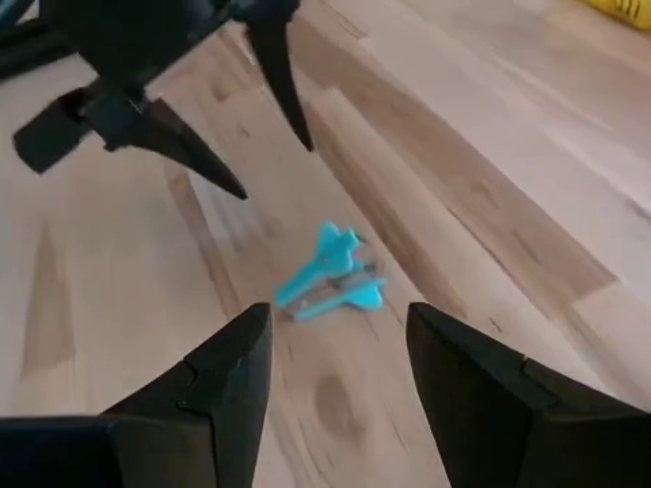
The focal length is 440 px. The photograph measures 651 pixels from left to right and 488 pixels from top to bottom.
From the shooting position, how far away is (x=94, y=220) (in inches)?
11.71

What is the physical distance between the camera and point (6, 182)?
336 mm

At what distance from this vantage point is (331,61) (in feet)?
1.209

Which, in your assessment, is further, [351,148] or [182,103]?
[182,103]

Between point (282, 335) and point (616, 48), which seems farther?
point (616, 48)

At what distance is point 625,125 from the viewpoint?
28.2cm

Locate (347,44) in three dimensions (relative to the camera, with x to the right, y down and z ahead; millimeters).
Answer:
(19, -174, 382)

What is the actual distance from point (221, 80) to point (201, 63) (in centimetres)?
4.2

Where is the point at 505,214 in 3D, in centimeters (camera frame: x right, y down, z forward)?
(10.2, -1.7, 25.4)

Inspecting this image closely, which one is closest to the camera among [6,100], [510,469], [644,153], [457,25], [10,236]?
[510,469]

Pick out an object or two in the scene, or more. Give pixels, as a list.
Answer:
- remover (328, 277)

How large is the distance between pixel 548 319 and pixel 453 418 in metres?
0.157

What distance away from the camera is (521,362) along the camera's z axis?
0.246 ft

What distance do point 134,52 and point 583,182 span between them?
0.250 m

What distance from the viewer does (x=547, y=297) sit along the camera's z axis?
22.1cm

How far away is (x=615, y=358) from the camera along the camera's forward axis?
20.0 cm

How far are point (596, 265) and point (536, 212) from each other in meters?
0.042

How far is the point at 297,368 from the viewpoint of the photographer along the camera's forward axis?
21.6cm
